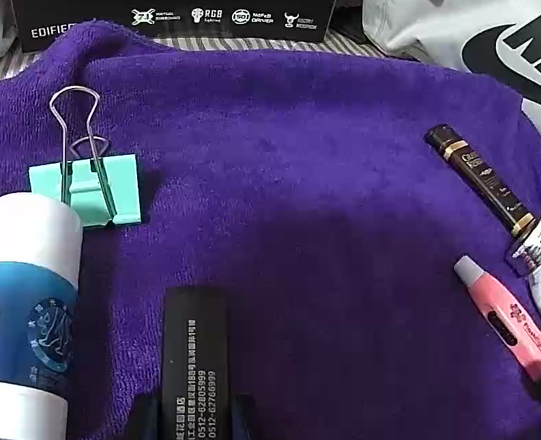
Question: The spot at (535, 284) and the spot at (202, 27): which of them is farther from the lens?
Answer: the spot at (202, 27)

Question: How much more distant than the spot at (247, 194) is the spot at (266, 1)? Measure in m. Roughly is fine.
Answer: 0.08 meters

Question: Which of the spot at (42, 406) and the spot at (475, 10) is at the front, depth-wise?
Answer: the spot at (42, 406)

